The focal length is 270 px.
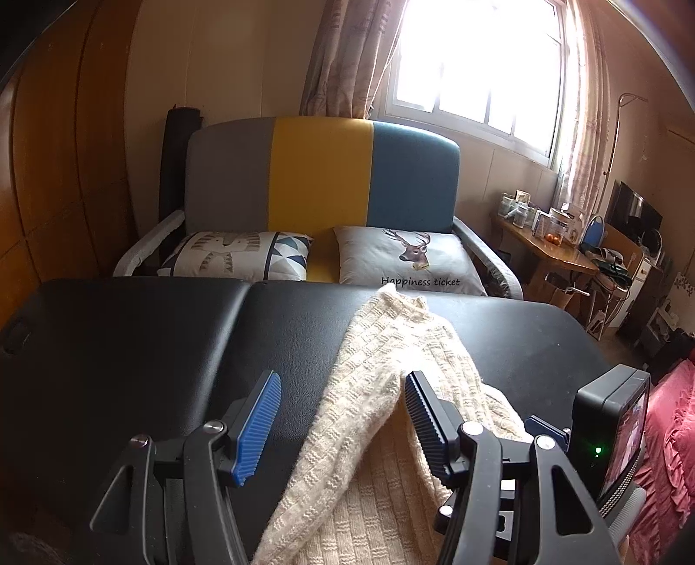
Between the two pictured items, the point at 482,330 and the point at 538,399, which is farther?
the point at 482,330

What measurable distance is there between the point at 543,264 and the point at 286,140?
119.7 centimetres

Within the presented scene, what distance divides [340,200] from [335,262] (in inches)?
9.27

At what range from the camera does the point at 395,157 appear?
898 millimetres

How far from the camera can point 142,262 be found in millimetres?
679

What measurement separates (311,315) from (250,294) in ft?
0.460

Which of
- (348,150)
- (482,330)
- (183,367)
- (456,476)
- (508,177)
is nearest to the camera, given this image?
(456,476)

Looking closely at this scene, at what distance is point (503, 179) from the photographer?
117.7 centimetres

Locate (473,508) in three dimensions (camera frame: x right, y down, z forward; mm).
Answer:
(32, 50, 45)

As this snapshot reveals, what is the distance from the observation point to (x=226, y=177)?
0.883 metres

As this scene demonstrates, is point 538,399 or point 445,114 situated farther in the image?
point 445,114

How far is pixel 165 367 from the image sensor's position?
348 millimetres

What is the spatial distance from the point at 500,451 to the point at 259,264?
785mm

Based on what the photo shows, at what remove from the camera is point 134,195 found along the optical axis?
1079 millimetres

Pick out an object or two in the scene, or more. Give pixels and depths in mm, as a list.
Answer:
- wooden side table (552, 247): 980 mm

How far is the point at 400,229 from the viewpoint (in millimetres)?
1011

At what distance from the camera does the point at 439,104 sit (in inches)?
39.87

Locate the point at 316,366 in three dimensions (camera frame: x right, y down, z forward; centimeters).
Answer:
(-3.9, 9.4, 38.8)
